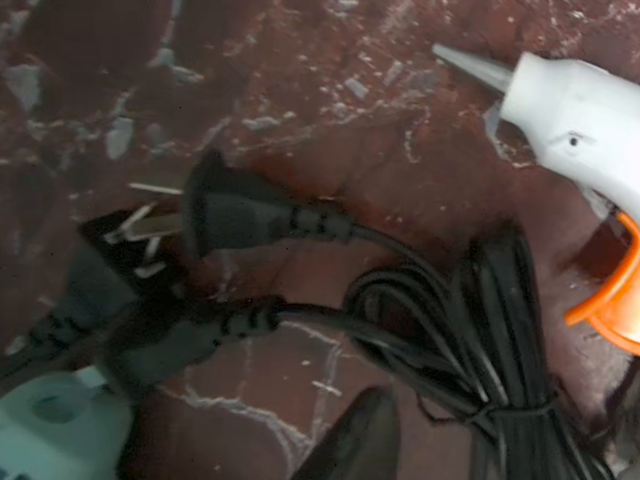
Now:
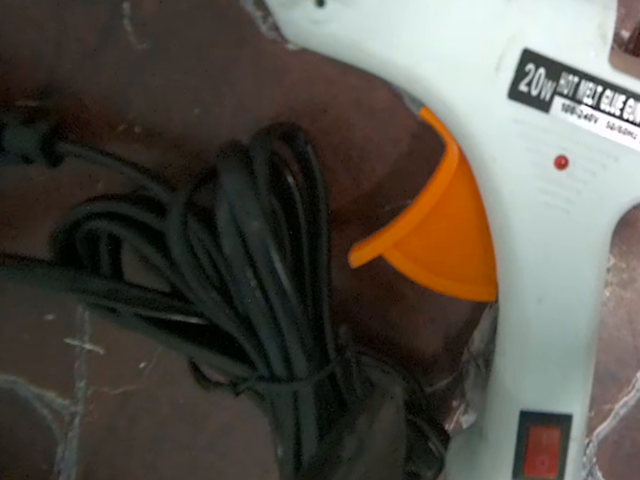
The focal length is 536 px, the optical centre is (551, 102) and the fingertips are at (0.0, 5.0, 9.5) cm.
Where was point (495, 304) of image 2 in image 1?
out of view
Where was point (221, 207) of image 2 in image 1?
[485, 278]
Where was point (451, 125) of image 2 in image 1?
out of view
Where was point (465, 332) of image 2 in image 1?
[620, 391]
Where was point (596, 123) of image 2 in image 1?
out of view
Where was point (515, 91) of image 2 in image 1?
out of view
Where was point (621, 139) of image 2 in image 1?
out of view
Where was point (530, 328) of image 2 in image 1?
out of view
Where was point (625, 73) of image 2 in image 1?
out of view
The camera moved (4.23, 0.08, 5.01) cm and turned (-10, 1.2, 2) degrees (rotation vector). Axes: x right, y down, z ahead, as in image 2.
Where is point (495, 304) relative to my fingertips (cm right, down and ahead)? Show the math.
Match in image 1: out of view, so can't triangulate
Estimated depth ≈ 13.2 cm
Right of the camera ≈ -1.4 cm
Down from the camera ≈ 4.7 cm
Offset = (right, down, depth) - fingertips = (-1.4, 4.7, 13.2) - (0.0, 5.0, 9.5) = (-1.4, -0.3, 3.7) cm
Between the fingers? no
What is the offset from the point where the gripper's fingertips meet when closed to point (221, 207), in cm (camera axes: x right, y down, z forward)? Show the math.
Match in image 1: (485, 278)
Lens distortion: small
Corrected for the turn = (485, 278) rotated by (10, -1.2, -2) degrees = (481, 182)
Shift in x = 481 - 221 = 260 px
Pixels from centre = 481 - 551 = -70 px
Depth = (focal length * move right - pixels from centre * move ahead) / shift = (536 * 4.23 - (-70) * 5.01) / 260 = (2267.28 - (-350.7)) / 260 = 2617.98 / 260 = 10.1 cm
Right of the camera = (x - centre x) * depth / focal length = (221 - 551) * 10.1 / 536 = -6.2 cm
Down from the camera = (y - centre y) * depth / focal length = (207 - 102) * 10.1 / 536 = 2.0 cm
Offset = (right, down, depth) - fingertips = (-6.2, 2.0, 10.1) - (0.0, 5.0, 9.5) = (-6.2, -3.0, 0.6) cm
Between the fingers? no
